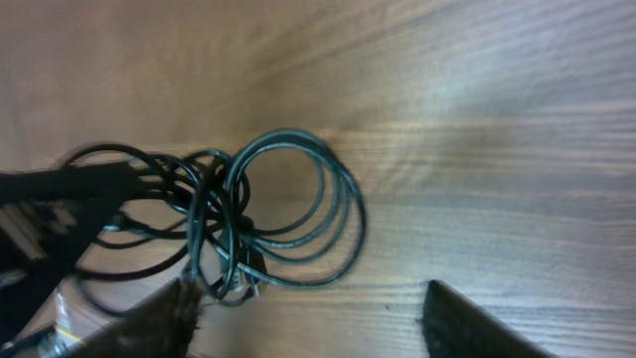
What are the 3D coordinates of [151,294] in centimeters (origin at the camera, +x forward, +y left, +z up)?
(56.6, 28.9, -20.7)

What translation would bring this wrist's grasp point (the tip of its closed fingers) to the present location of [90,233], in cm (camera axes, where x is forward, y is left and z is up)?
(4.6, 9.8, 1.0)

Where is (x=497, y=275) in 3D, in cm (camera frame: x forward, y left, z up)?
(29.4, -16.7, -9.0)

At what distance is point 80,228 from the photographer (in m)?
0.138

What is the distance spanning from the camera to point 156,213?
0.513 m

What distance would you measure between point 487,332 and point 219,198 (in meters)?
0.147

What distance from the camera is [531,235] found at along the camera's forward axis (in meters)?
0.275

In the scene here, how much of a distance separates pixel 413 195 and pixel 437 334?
9.38 inches

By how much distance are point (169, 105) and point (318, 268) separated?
0.303 meters

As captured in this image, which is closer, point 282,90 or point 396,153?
point 396,153

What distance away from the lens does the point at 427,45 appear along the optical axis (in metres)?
0.283

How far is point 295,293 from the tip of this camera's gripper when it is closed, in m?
0.336

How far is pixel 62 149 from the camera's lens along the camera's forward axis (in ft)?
2.019

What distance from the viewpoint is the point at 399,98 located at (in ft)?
0.996

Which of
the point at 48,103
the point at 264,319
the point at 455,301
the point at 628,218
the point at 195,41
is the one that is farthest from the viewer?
the point at 48,103

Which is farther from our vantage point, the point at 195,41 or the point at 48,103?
the point at 48,103

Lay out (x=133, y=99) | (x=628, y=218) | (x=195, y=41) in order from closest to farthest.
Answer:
1. (x=628, y=218)
2. (x=195, y=41)
3. (x=133, y=99)

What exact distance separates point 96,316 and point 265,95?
64.6cm

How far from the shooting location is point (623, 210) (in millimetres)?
243

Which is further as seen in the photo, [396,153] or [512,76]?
[396,153]

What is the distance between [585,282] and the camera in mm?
263

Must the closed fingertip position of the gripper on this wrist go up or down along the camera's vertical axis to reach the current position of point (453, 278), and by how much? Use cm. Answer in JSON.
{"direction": "down", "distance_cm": 6.4}

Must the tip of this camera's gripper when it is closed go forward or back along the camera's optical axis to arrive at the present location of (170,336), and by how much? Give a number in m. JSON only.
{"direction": "back", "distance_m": 0.019}

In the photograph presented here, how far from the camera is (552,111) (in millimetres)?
251

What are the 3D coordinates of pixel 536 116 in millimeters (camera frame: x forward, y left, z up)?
(257, -177, 48)

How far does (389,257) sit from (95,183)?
27.6 cm

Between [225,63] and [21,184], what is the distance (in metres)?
0.300
